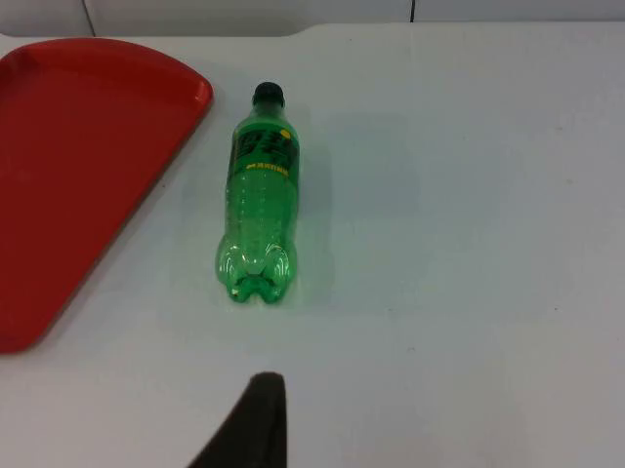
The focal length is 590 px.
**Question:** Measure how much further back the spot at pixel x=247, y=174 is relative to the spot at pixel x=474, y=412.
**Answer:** 0.074 m

